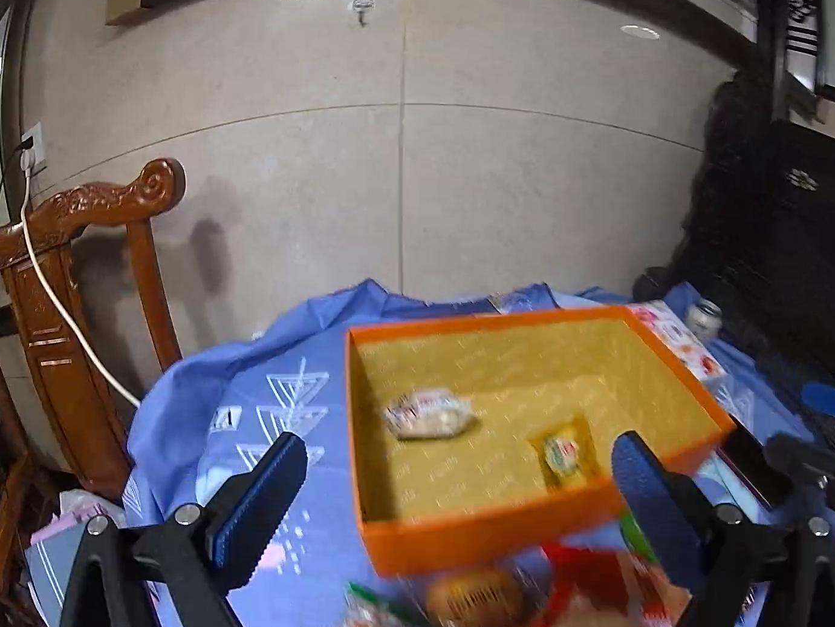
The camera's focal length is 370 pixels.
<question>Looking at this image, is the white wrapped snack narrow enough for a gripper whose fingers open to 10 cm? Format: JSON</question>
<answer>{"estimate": true}</answer>
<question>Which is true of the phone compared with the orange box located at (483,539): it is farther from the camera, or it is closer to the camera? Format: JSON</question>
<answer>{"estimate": "farther"}</answer>
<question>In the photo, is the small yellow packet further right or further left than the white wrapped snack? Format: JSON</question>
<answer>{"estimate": "right"}</answer>
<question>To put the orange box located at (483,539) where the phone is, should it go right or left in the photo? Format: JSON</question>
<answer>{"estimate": "right"}</answer>
